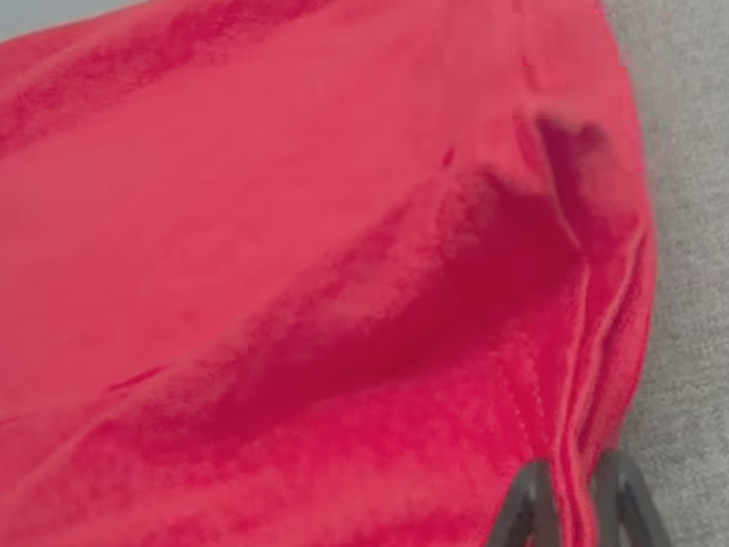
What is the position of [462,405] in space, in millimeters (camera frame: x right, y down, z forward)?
(14, 20, 123)

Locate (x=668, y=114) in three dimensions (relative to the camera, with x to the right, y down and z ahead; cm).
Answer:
(6.4, -3.5, 17.2)

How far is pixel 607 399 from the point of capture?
0.107 metres

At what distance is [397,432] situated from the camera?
12.5 cm

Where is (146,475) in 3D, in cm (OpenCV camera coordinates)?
(-3.3, 3.1, 13.4)

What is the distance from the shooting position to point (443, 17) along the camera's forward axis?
0.639 ft

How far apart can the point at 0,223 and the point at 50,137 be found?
30 mm

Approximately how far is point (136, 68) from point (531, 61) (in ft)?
0.375

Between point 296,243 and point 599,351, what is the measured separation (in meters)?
0.070

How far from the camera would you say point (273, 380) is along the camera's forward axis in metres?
0.133

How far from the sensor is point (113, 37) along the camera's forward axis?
9.21 inches

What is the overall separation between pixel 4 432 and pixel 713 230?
0.130 m

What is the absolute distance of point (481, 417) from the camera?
0.120 metres

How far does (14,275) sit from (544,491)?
0.456ft

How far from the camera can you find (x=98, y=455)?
0.136 meters

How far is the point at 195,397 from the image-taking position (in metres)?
0.135

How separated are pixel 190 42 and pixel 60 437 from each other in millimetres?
118

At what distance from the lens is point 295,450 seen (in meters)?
0.130
